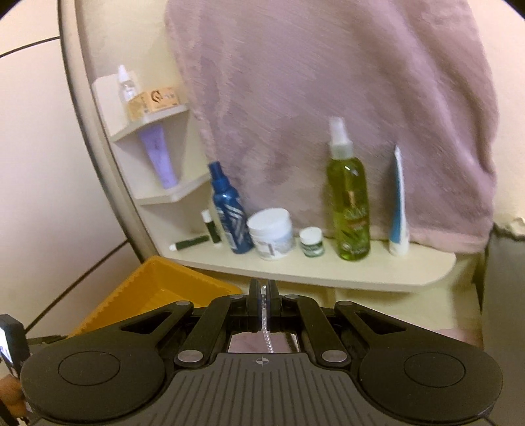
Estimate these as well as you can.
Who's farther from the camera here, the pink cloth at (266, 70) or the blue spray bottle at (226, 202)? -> The blue spray bottle, by depth.
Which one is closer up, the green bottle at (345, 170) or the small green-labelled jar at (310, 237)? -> Should be the green bottle.
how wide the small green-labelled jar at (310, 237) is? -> 3.2 cm or so.
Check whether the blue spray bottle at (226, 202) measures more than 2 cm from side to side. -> yes
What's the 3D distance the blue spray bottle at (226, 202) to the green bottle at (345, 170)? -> approx 18.4 cm
